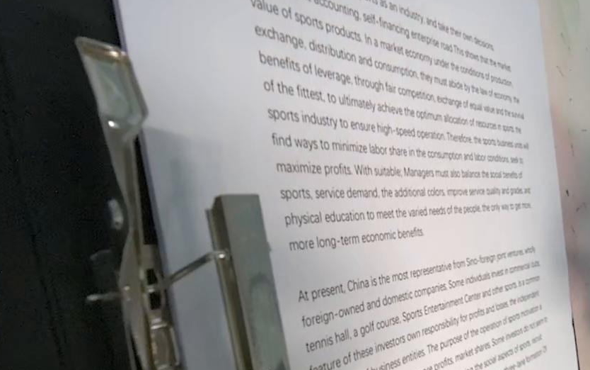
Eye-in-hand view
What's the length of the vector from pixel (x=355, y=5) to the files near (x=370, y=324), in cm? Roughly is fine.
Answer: 10 cm
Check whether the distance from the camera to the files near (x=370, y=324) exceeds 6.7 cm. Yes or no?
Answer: yes
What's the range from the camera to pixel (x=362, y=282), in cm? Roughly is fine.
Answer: 15 cm
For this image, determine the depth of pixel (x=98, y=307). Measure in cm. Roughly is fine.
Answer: 10 cm
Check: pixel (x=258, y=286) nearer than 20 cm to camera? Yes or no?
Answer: yes
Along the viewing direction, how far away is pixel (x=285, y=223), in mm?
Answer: 133 mm
